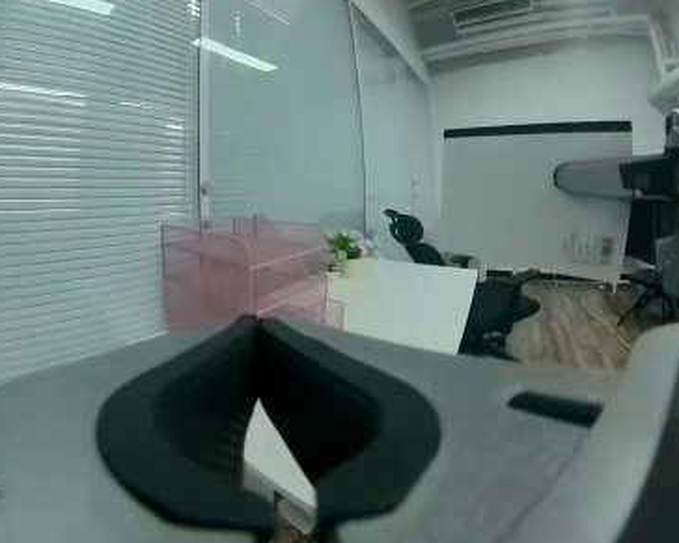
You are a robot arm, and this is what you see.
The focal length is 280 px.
Please tell me the depth of the spot at column 418, row 92 as seen from the camera.
[A] 2.741 m
[B] 4.199 m
A
Which sits closer to the camera, the spot at column 321, row 71 or the spot at column 433, row 198, in this frame?
[A] the spot at column 321, row 71
[B] the spot at column 433, row 198
A
Would you say the spot at column 297, row 239 sits under 1.2 m away from the camera?
[A] No
[B] Yes
B
Tell me which of the spot at column 153, row 17 and the spot at column 299, row 167 sits nearer to the lens.
[A] the spot at column 299, row 167
[B] the spot at column 153, row 17
B
